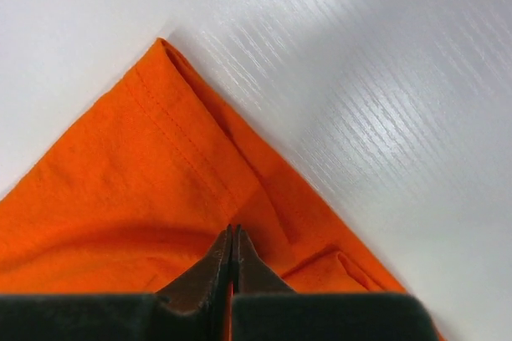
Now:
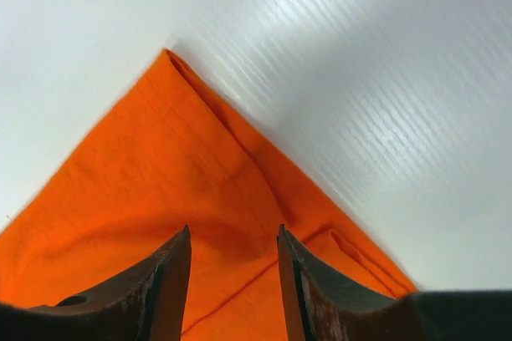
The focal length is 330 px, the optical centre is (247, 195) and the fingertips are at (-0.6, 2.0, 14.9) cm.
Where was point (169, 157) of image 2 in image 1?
[158, 164]
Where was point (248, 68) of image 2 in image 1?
[249, 64]
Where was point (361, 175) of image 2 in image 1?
[366, 190]
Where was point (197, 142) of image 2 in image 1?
[192, 149]
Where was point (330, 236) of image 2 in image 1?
[337, 259]
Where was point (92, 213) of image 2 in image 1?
[66, 222]
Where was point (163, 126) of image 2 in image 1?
[153, 129]
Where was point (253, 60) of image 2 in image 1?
[254, 54]
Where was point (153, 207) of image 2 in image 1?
[138, 219]
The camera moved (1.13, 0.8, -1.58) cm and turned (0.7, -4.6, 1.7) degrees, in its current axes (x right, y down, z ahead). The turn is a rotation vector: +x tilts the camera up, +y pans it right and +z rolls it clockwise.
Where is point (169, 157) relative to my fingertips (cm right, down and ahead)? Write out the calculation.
Same point in image 1: (158, 164)
Lens distortion: small
Corrected for the turn = (158, 164) rotated by (-0.7, 4.6, -1.7) degrees = (185, 171)
Shift in x = 185 - 169 = 16 px
Pixels from centre = 185 - 247 = -62 px
Depth = (focal length * move right - pixels from centre * move ahead) / shift = (330 * 1.13 - (-62) * (-1.58)) / 16 = (372.9 - 97.96) / 16 = 274.94 / 16 = 17.2 cm
Right of the camera = (x - centre x) * depth / focal length = (169 - 247) * 17.2 / 330 = -4.1 cm
Down from the camera = (y - centre y) * depth / focal length = (157 - 195) * 17.2 / 330 = -2.0 cm
Offset = (right, down, depth) - fingertips = (-4.1, -2.0, 17.2) - (-0.6, 2.0, 14.9) = (-3.5, -4.0, 2.3) cm
Between the fingers? no
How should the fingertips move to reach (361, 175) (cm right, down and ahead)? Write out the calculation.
Same point in image 1: (366, 190)
Lens distortion: small
Corrected for the turn = (366, 190) rotated by (-0.7, 4.6, -1.7) degrees = (397, 190)
Shift in x = 397 - 361 = 36 px
Pixels from centre = 397 - 247 = 150 px
Depth = (focal length * move right - pixels from centre * move ahead) / shift = (330 * 1.13 - 150 * (-1.58)) / 36 = (372.9 - (-237)) / 36 = 609.9 / 36 = 16.9 cm
Right of the camera = (x - centre x) * depth / focal length = (361 - 247) * 16.9 / 330 = 5.8 cm
Down from the camera = (y - centre y) * depth / focal length = (175 - 195) * 16.9 / 330 = -1.0 cm
Offset = (right, down, depth) - fingertips = (5.8, -1.0, 16.9) - (-0.6, 2.0, 14.9) = (6.4, -3.0, 2.0) cm
Between the fingers? no
